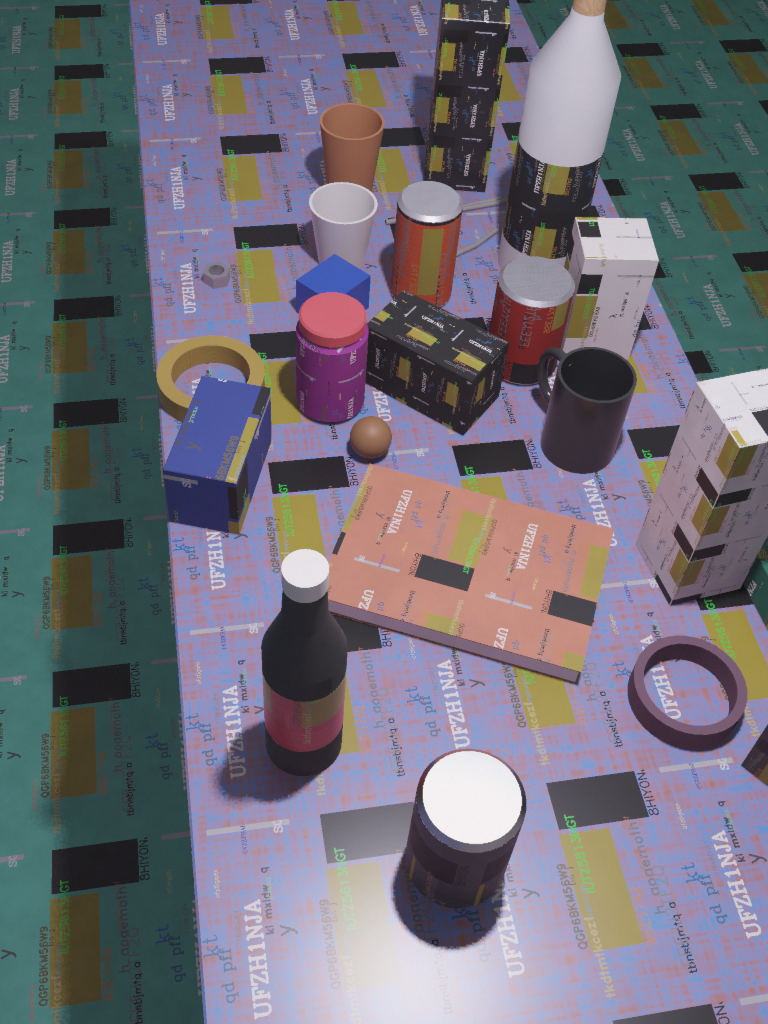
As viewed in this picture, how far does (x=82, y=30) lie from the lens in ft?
10.34

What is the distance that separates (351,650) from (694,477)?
0.31 metres

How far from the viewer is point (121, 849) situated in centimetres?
172.6

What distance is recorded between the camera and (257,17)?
1.59m

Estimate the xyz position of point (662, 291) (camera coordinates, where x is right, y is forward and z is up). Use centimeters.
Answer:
(62.6, 260.5, 49.6)

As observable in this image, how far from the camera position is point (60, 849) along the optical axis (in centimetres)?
172.1

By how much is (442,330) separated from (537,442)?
0.14 meters

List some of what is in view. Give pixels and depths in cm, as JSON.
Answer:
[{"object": "mug", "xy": [581, 420], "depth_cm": 104.9}, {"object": "box", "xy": [712, 492], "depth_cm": 90.2}]

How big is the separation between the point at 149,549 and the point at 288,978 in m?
1.35

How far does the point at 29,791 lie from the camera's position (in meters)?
1.77

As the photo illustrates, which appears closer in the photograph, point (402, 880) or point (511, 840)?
point (511, 840)

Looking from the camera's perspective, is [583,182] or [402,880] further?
[583,182]

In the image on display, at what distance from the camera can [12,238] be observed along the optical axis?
258.9cm

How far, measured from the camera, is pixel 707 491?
90.9cm

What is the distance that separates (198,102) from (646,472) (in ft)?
2.50

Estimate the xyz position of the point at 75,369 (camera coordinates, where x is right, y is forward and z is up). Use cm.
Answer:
(-62.4, 234.5, 28.8)

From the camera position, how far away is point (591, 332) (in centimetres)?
117.3

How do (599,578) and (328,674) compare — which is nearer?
(328,674)
